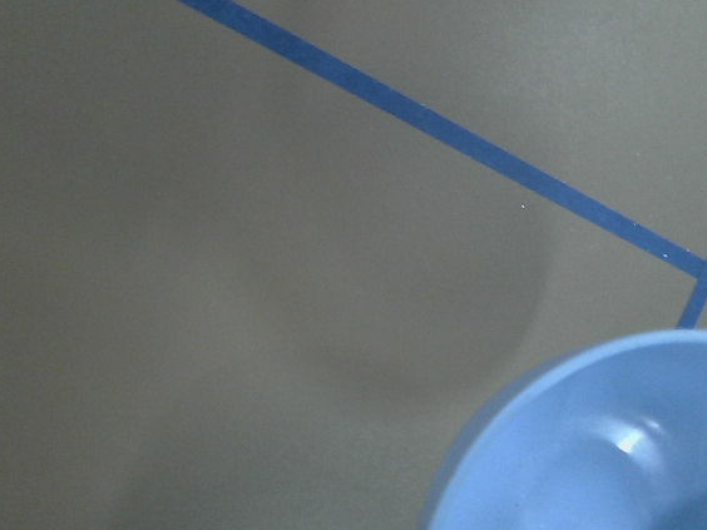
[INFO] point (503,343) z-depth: 26.6 cm.
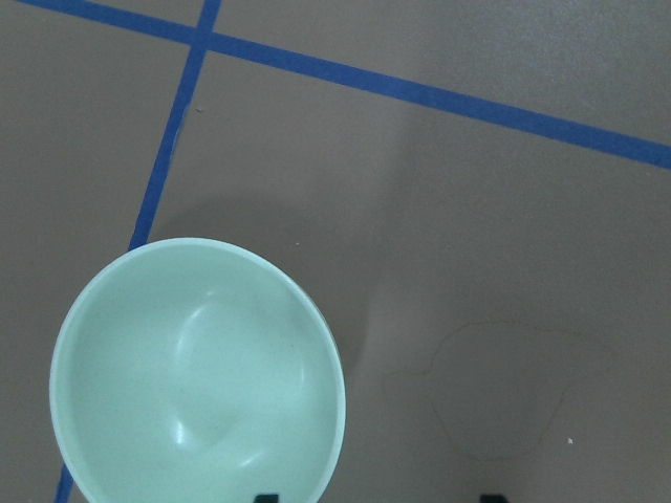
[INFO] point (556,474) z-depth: 22.7 cm.
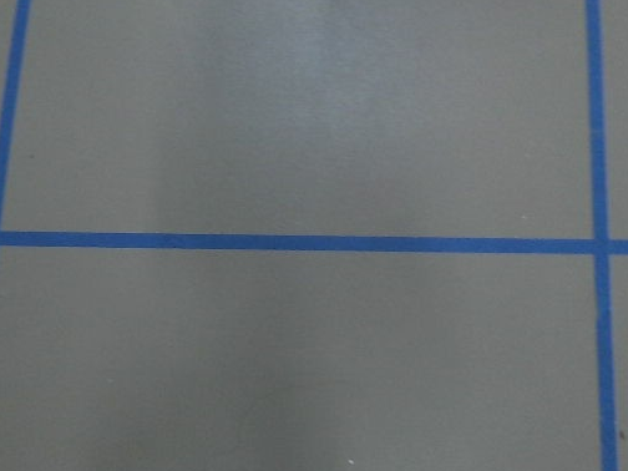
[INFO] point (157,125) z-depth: 38.9 cm.
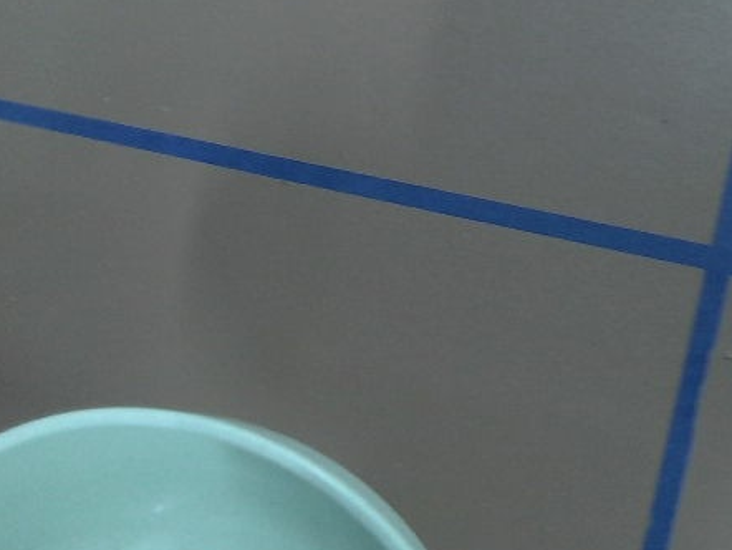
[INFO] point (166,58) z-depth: 38.2 cm.
